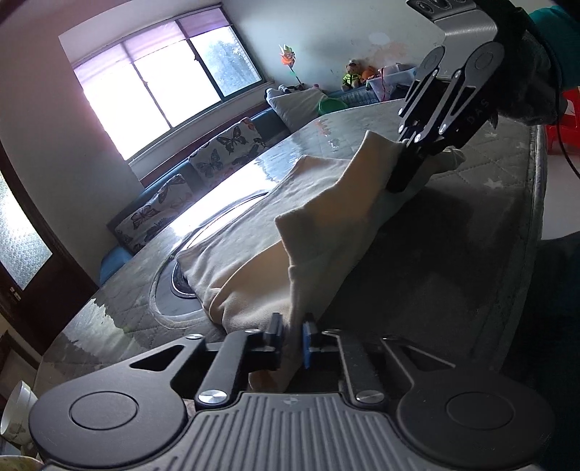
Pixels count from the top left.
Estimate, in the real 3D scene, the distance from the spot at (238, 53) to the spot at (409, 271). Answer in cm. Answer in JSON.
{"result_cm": 354.0}

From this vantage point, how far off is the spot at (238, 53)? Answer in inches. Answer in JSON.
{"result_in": 102.3}

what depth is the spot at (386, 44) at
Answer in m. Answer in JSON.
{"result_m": 1.657}

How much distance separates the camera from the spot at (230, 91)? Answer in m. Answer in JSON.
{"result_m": 2.687}

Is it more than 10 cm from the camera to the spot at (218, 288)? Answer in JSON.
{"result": true}

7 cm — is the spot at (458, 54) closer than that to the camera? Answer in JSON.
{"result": false}

